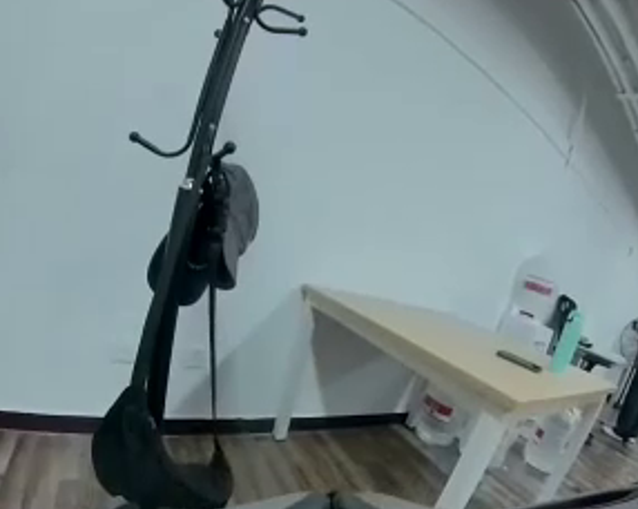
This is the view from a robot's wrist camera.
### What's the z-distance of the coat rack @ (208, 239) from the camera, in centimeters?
~73.4 cm.

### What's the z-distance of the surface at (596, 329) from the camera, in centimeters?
~349.6 cm.

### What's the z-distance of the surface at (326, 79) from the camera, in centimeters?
~142.3 cm.

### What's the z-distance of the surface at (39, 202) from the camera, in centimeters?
~98.7 cm.

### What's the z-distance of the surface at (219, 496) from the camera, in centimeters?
~63.0 cm.

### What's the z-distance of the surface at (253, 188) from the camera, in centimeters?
~83.7 cm.

